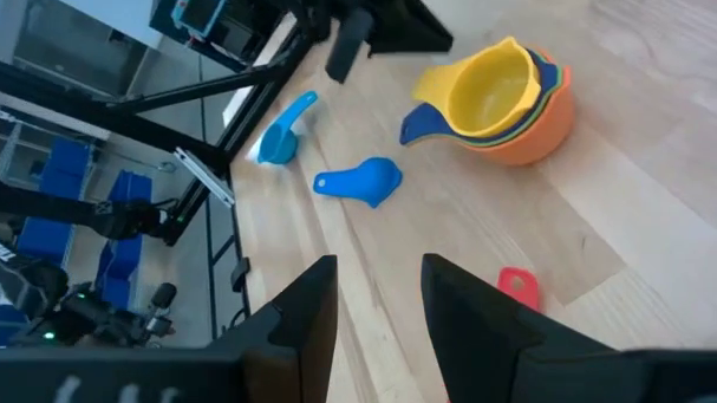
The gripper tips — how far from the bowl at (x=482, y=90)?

0.248 m

